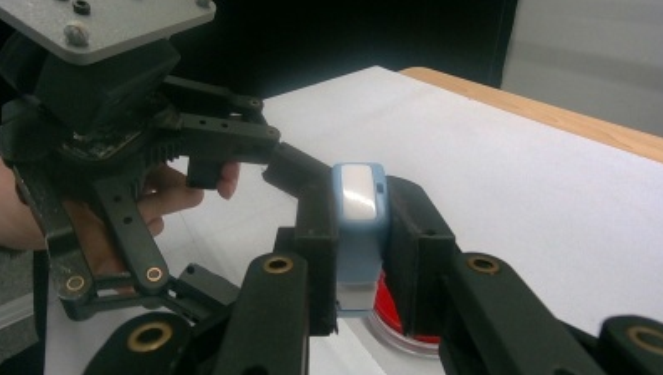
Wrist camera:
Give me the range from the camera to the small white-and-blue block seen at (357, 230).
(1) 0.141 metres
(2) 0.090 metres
(2)

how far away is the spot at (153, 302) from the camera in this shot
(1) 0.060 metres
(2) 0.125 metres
(2)

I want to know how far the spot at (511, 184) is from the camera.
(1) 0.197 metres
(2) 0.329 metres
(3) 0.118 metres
(2)

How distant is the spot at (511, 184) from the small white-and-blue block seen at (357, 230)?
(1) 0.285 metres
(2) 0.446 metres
(1)

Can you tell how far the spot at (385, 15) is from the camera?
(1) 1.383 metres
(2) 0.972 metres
(2)

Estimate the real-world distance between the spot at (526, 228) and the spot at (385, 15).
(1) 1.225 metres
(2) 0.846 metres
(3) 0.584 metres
(2)

